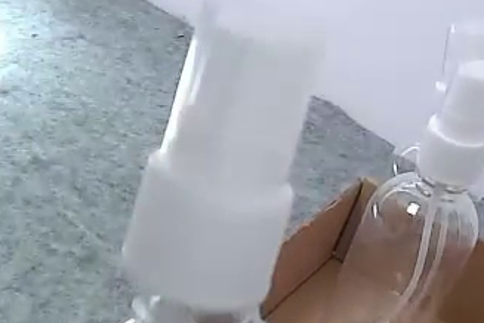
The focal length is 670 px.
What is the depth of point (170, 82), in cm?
50.7
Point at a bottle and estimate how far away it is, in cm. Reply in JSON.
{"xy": [416, 234], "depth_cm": 25.0}
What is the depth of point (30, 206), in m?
0.349
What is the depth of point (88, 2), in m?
0.597
